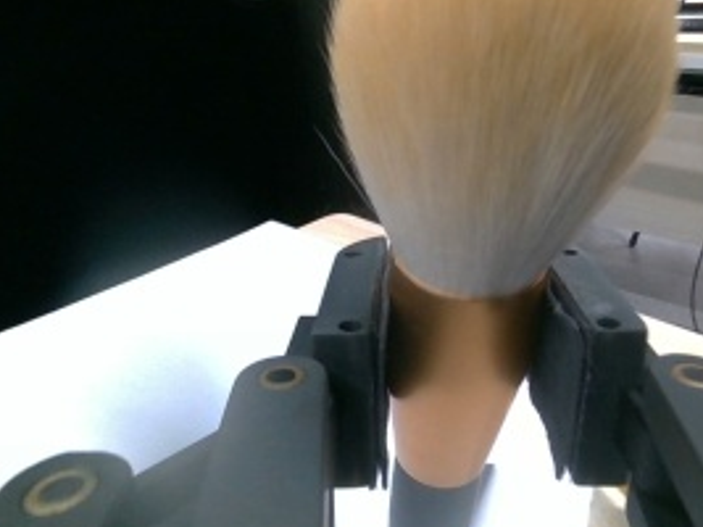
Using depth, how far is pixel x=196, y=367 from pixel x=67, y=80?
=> It's about 37.6 inches.
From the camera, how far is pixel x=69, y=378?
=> Approximately 18.2 inches.
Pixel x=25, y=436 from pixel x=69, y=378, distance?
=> Straight line: 2.4 inches.
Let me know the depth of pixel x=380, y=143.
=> Approximately 2.7 inches.
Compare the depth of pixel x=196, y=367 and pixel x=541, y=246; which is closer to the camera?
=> Pixel x=541, y=246 is closest.
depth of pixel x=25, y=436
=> Estimated at 16.1 inches.
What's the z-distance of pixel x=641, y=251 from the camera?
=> Somewhere near 70.4 inches.
